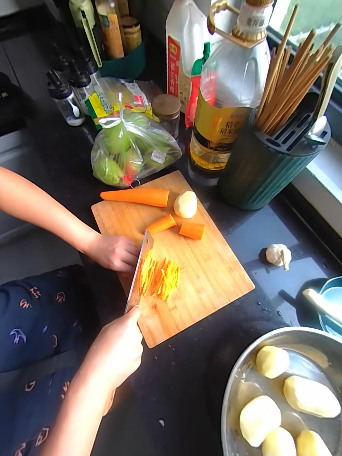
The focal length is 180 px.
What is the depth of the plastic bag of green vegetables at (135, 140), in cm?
45.6
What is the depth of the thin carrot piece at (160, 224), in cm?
44.3
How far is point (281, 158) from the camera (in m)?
0.339
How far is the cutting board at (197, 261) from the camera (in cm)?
44.1
